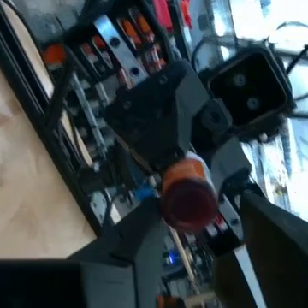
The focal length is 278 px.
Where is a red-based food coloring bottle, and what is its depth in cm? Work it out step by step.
Pixel: (188, 196)
Opposite edges: (175, 163), (198, 231)
Span in pixels = √((198 − 175)² + (231 − 163)²) = 72 px
Physical span ≈ 2.5 cm
Distance from the camera = focal length × physical span / span in pixels = 278 × 2.5 / 72 = 9.7 cm
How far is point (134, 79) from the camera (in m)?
0.162
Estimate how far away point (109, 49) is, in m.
0.169
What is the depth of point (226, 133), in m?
0.182
